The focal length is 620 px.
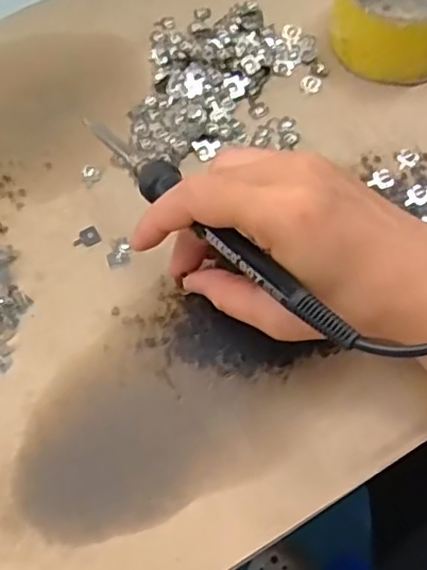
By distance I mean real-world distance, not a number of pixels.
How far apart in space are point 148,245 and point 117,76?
0.184m

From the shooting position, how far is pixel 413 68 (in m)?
0.424

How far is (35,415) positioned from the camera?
0.339 m

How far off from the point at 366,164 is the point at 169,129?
0.131 meters

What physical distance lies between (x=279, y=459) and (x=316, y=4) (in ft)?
1.067

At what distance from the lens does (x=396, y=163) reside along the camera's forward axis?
1.313ft

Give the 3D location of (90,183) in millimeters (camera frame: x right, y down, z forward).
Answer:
(-79, -65, 406)

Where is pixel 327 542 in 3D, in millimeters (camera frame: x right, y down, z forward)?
(151, 340, 784)

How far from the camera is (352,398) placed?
0.334 m

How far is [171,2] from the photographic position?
0.477m

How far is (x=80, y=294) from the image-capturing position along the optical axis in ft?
1.219

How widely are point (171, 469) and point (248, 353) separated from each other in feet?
0.254

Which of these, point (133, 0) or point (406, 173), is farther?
point (133, 0)

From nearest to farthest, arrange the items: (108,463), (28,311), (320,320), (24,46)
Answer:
(320,320), (108,463), (28,311), (24,46)

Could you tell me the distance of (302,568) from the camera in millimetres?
803

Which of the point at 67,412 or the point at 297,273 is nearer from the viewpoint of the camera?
the point at 297,273

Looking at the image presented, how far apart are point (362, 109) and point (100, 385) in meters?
0.251

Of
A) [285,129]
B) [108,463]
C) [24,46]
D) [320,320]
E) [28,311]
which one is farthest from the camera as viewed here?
[24,46]

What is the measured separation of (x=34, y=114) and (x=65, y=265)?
0.399ft

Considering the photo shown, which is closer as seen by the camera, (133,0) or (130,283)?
(130,283)

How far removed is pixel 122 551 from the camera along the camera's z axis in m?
0.302

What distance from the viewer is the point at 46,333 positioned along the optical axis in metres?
0.361

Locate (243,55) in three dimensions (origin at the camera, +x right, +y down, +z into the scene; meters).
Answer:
(0.021, -0.154, 0.434)
